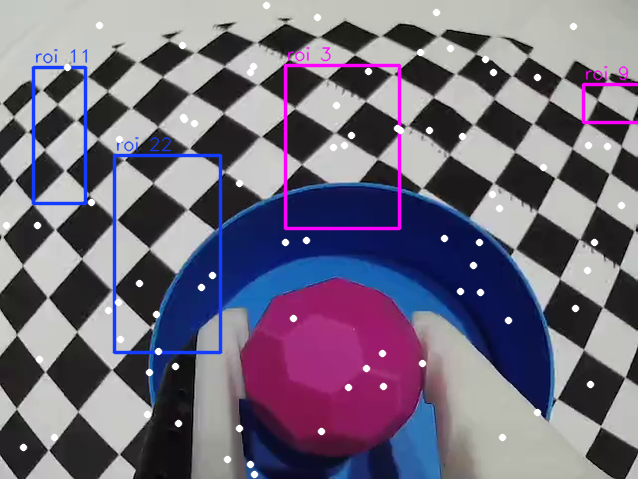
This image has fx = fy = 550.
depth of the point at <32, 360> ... 15 centimeters
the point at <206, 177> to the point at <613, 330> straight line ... 16 centimeters
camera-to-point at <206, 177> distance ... 19 centimeters
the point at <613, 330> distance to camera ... 17 centimeters
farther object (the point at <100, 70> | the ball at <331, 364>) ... the point at <100, 70>
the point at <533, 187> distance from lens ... 20 centimeters
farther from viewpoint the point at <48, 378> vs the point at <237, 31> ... the point at <237, 31>
